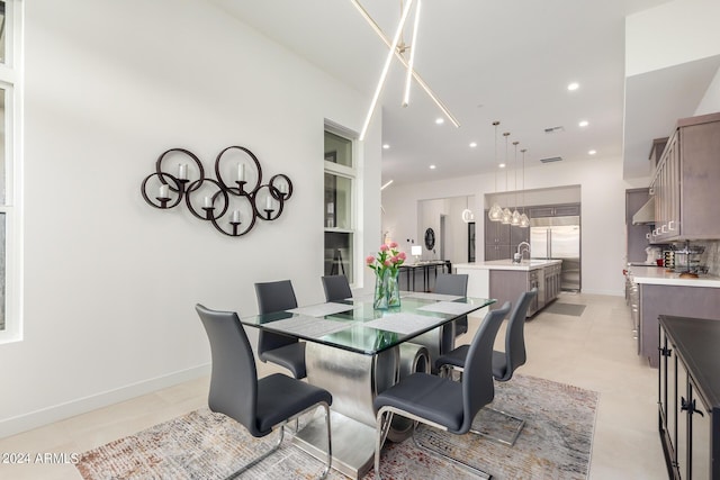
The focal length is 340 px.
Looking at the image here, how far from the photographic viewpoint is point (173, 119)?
2.88 meters

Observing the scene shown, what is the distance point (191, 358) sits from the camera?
2984mm

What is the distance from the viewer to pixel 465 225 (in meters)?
12.0

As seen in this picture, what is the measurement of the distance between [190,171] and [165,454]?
2.15 metres

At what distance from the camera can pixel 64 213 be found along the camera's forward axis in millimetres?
2340

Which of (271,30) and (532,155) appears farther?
(532,155)

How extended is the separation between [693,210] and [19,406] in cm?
509

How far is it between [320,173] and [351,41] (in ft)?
4.84

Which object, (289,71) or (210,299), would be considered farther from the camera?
(289,71)

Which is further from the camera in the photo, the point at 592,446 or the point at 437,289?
the point at 437,289

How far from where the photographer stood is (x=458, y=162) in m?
8.30

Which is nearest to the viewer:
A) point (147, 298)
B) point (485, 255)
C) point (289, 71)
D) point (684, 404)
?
point (684, 404)

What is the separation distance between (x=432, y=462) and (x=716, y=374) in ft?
4.35

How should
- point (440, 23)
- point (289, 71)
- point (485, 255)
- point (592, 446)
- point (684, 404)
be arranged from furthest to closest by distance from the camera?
point (485, 255)
point (289, 71)
point (440, 23)
point (592, 446)
point (684, 404)

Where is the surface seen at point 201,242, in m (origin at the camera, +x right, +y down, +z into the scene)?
(-1.43, 0.02, 3.06)

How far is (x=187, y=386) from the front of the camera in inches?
112

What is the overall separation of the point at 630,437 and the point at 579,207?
24.9ft

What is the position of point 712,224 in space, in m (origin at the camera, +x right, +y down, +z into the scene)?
(2.79, -0.12, 2.68)

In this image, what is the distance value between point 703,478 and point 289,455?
5.78ft

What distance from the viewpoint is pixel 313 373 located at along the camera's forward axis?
7.38ft

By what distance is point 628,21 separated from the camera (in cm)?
309

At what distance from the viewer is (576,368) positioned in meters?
3.28

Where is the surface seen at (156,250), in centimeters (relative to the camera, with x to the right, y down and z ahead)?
(-166, 8, 277)
